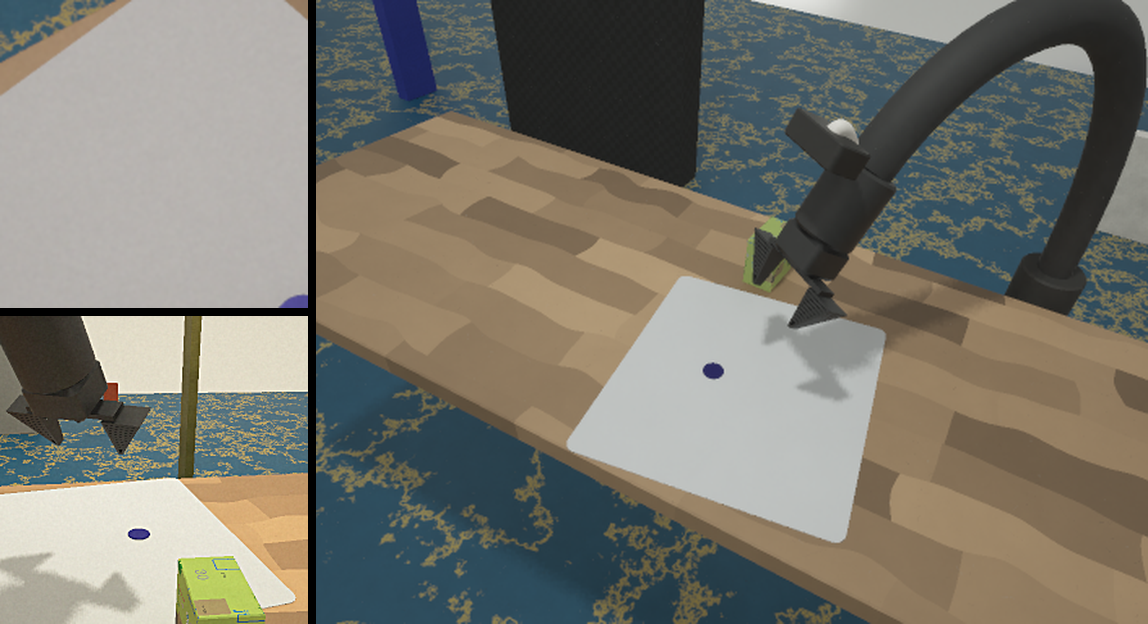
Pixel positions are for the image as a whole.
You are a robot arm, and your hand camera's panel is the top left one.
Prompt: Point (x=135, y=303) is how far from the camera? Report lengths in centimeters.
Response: approx. 27.1 centimeters

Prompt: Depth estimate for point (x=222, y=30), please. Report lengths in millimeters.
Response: approx. 319 millimeters

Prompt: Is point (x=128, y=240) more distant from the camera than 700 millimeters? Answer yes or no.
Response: no

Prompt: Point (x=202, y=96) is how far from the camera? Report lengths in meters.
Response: approx. 0.306 meters

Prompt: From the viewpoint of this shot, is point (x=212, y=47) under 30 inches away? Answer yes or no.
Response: yes

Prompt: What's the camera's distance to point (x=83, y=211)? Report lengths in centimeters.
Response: approx. 28.7 centimeters

